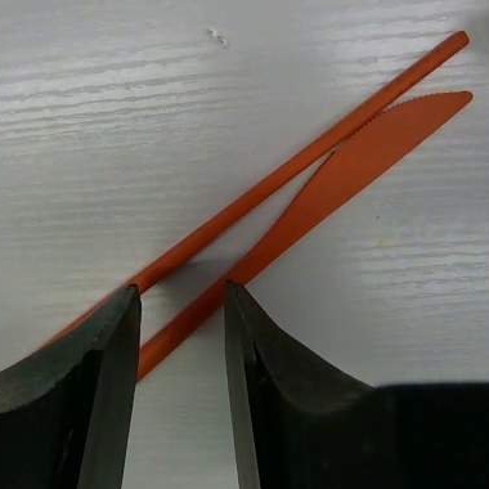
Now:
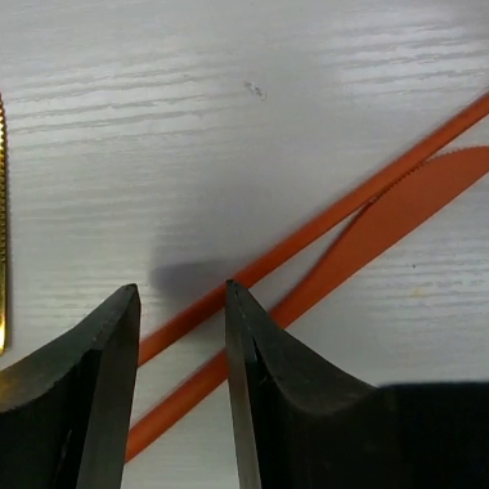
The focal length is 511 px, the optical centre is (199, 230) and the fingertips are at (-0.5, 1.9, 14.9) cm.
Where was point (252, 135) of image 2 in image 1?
[215, 83]
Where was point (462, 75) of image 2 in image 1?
[424, 20]
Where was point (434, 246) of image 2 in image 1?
[397, 194]
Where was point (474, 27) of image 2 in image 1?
out of view
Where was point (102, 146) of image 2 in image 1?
[67, 97]
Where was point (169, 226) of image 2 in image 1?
[136, 173]
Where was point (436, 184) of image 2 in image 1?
[398, 132]
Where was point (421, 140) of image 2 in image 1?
[383, 86]
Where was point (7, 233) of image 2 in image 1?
out of view
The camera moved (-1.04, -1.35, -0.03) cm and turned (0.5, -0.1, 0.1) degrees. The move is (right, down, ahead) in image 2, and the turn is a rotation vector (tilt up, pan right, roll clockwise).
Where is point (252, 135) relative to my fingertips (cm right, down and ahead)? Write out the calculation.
In image 1: (215, 83)
Lens distortion: small
With the camera's turn undone = (215, 83) rotated by (-0.5, 0.1, -0.1) degrees = (216, 88)
Disparity in y = 88 - 135 = -47 px
Pixels from centre = 88 - 230 = -142 px
Depth = (focal length * move down - pixels from centre * move ahead) / disparity = (511 * (-1.35) - (-142) * (-0.03)) / (-47) = (-689.85 - 4.26) / (-47) = -694.11 / (-47) = 14.8 cm
Right of the camera = (x - centre x) * depth / focal length = (252 - 199) * 14.8 / 511 = 1.5 cm
Down from the camera = (y - centre y) * depth / focal length = (135 - 230) * 14.8 / 511 = -2.8 cm
From the fingertips = (right, down, depth) - fingertips = (1.5, -2.8, 14.8) - (-0.5, 1.9, 14.9) = (2.0, -4.7, -0.1) cm
Would the fingertips close on that exact spot? no
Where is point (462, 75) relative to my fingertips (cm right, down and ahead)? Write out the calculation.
In image 1: (424, 20)
Lens distortion: small
With the camera's turn undone = (424, 20) rotated by (-0.5, 0.1, -0.1) degrees = (424, 25)
Disparity in y = 25 - 75 = -50 px
Pixels from centre = 25 - 230 = -205 px
Depth = (focal length * move down - pixels from centre * move ahead) / disparity = (511 * (-1.35) - (-205) * (-0.03)) / (-50) = (-689.85 - 6.15) / (-50) = -696 / (-50) = 13.9 cm
Right of the camera: about 7.3 cm
Down from the camera: about -4.3 cm
From the fingertips = (right, down, depth) - fingertips = (7.3, -4.3, 13.9) - (-0.5, 1.9, 14.9) = (7.8, -6.2, -1.0) cm
Would the fingertips close on that exact spot? no
